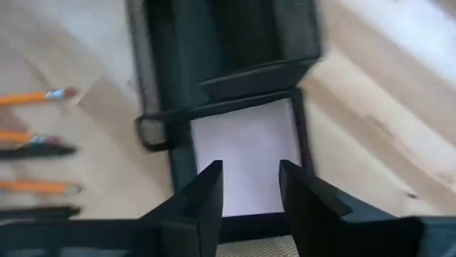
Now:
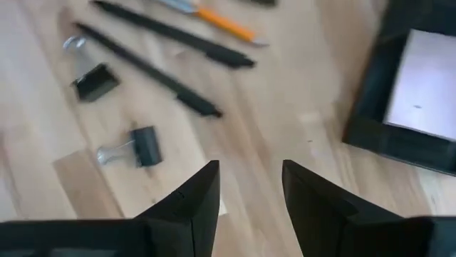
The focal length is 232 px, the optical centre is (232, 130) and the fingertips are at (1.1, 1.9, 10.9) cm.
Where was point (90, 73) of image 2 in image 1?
out of view
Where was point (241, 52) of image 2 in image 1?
[66, 204]
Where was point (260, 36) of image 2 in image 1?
[76, 182]
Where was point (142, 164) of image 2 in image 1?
out of view
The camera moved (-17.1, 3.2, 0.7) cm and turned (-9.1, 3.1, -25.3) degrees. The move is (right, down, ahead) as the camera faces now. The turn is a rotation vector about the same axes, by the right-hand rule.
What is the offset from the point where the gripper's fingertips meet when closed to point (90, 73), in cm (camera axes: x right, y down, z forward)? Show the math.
Match in image 1: out of view, so can't triangulate
Estimated depth ≈ 19.0 cm
Right of the camera = (x - centre x) * depth / focal length = (90 - 232) * 19.0 / 232 = -11.6 cm
Down from the camera = (y - centre y) * depth / focal length = (73 - 130) * 19.0 / 232 = -4.7 cm
From the fingertips = (right, down, depth) - fingertips = (-11.6, -4.7, 19.0) - (1.1, 1.9, 10.9) = (-12.7, -6.6, 8.1) cm
Between the fingers? no
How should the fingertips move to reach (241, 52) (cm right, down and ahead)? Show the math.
Match in image 1: (66, 204)
Lens distortion: small
Corrected for the turn = (66, 204) rotated by (9.1, -3.1, 25.3) degrees = (40, 87)
Shift in x = 40 - 241 = -201 px
Pixels from centre = 40 - 232 = -192 px
Depth = (focal length * move right - pixels from centre * move ahead) / shift = (232 * (-17.1) - (-192) * 0.7) / (-201) = (-3967.2 - (-134.4)) / (-201) = -3832.8 / (-201) = 19.1 cm
Right of the camera = (x - centre x) * depth / focal length = (241 - 232) * 19.1 / 232 = 0.7 cm
Down from the camera = (y - centre y) * depth / focal length = (52 - 130) * 19.1 / 232 = -6.4 cm
From the fingertips = (right, down, depth) - fingertips = (0.7, -6.4, 19.1) - (1.1, 1.9, 10.9) = (-0.4, -8.3, 8.2) cm
Between the fingers? no
